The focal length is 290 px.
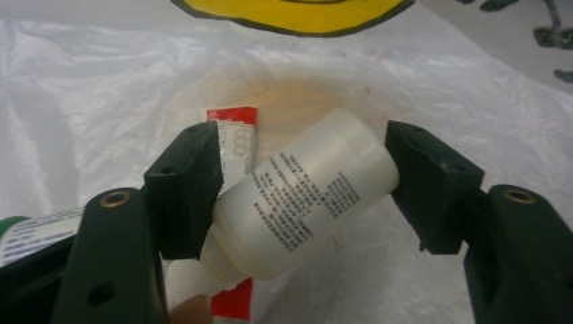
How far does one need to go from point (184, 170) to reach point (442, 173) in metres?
0.07

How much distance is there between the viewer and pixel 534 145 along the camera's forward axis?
0.17m

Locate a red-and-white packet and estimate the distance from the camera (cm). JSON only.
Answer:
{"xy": [237, 138], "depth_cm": 15.5}

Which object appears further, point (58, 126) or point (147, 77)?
point (147, 77)

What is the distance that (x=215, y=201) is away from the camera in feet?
0.31

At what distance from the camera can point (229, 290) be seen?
0.333 ft

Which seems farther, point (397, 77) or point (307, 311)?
point (397, 77)

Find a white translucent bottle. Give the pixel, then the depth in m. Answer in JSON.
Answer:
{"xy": [304, 203], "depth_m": 0.081}

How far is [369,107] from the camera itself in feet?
0.60

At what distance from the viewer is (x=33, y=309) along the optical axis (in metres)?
0.06

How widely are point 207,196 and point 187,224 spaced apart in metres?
0.01

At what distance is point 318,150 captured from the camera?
8.5 cm

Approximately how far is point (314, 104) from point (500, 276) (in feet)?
0.45

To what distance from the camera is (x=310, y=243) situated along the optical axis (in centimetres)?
8.6

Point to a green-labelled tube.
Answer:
[34,230]

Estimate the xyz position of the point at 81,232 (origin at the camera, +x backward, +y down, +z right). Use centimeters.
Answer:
(-6.0, 1.5, -4.2)

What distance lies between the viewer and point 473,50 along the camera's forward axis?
219mm

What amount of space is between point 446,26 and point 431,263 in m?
0.19

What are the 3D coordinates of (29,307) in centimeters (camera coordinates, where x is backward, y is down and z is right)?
(-6.0, 3.0, -5.3)

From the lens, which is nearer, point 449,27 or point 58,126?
point 58,126
